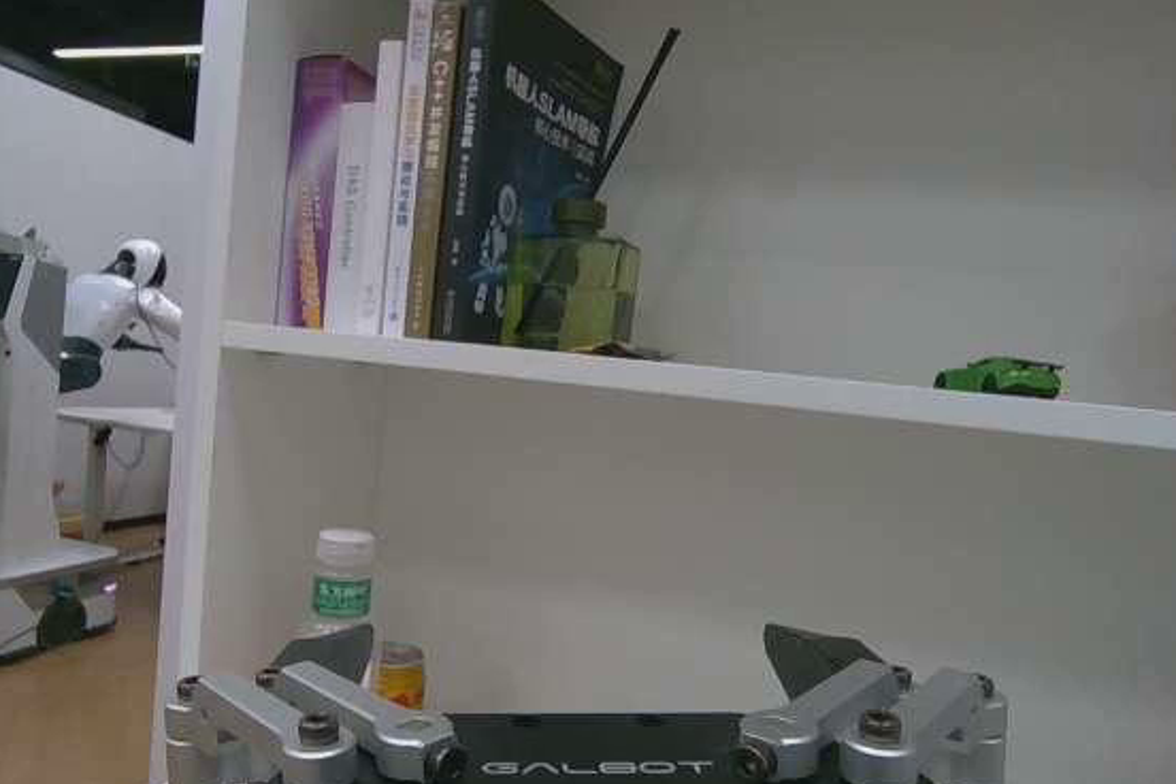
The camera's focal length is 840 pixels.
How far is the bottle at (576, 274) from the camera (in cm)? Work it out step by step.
Real size ≈ 9.6 cm
Opposite edges: (507, 268), (635, 280)
Apparent size = √((635 − 507)² + (280 − 268)²) = 129 px
Distance from the camera = focal length × real size / apparent size = 840 × 9.6 / 129 = 62.5 cm
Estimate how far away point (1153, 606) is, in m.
0.61
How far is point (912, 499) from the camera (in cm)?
66.1
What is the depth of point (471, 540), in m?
0.79
